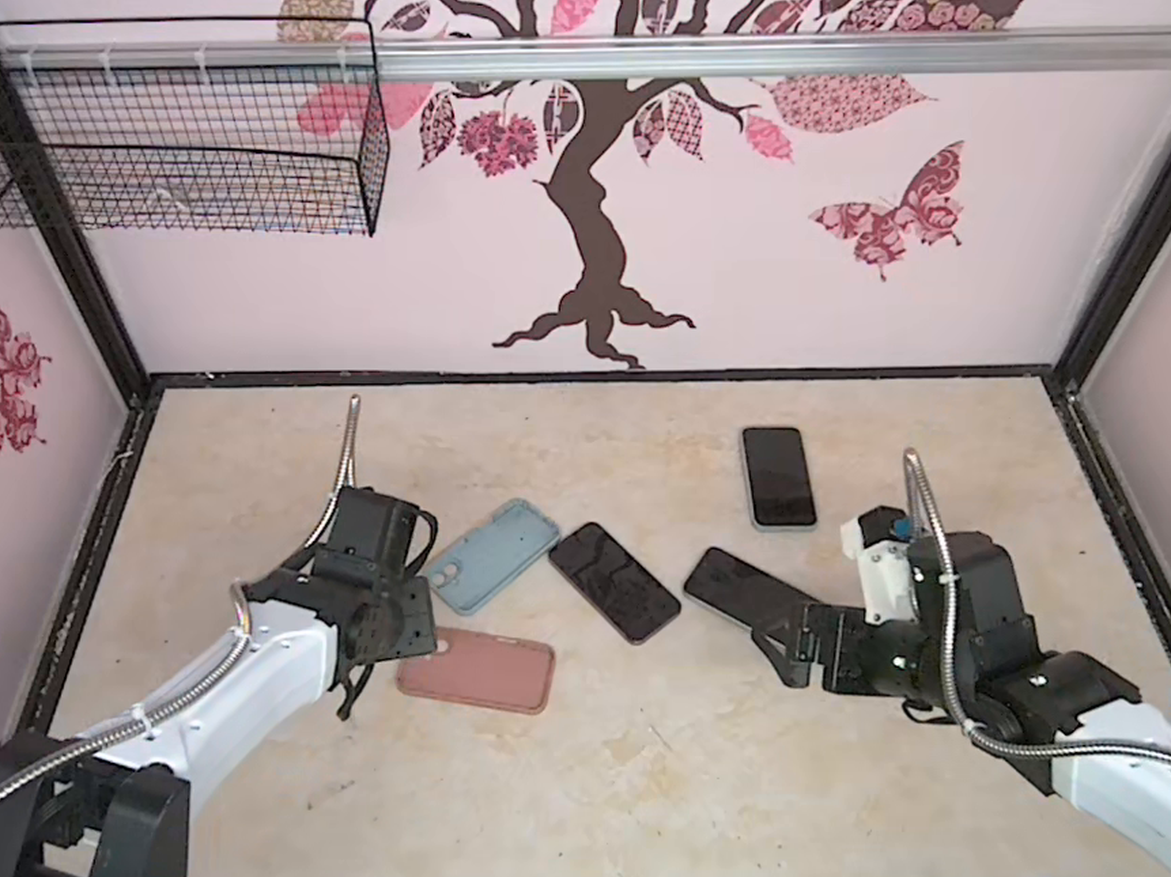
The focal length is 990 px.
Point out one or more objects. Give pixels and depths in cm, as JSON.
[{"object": "pink phone case", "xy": [778, 490], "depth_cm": 114.0}, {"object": "black phone purple edge", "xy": [634, 613], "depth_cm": 100.1}]
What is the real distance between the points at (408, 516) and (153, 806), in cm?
33.4
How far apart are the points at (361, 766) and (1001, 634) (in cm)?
57.5
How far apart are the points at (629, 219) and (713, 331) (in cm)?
19.5
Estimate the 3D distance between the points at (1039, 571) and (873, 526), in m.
0.396
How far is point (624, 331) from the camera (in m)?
1.240
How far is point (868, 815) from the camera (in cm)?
88.9
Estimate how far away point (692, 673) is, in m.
0.983
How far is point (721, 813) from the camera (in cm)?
89.0
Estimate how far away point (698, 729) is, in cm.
94.1
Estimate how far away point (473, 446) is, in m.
1.169
